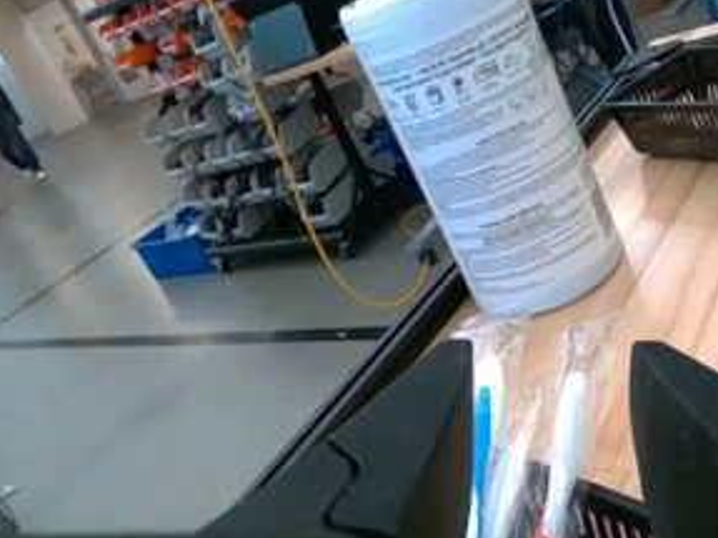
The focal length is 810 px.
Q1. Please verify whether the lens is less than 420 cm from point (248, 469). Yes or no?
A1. yes

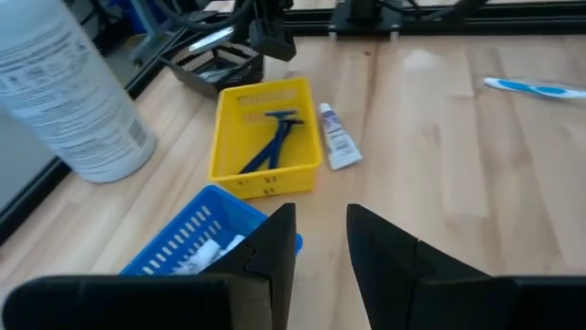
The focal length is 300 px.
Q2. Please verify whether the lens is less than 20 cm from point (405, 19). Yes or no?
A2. no

